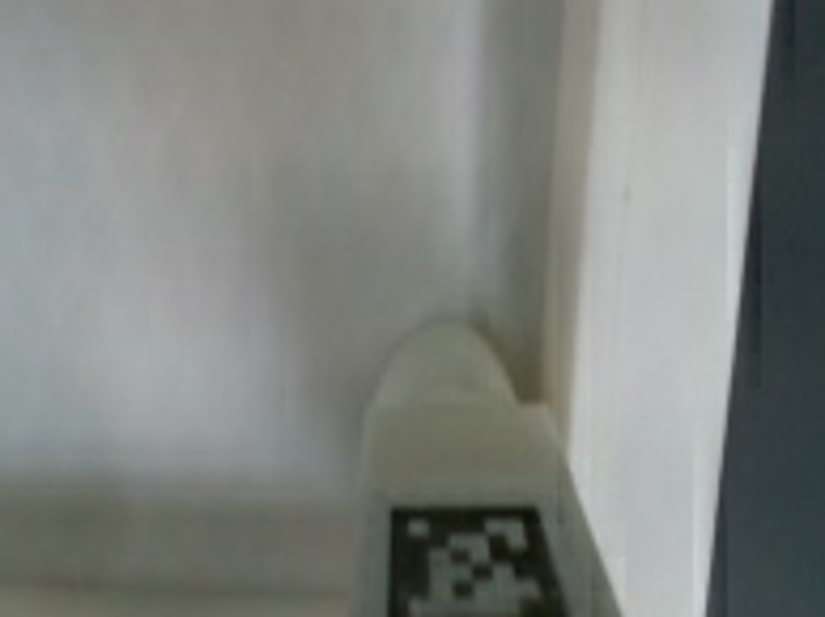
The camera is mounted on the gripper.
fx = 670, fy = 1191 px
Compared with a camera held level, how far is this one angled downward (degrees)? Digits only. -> 79
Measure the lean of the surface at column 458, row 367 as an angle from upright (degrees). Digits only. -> 5
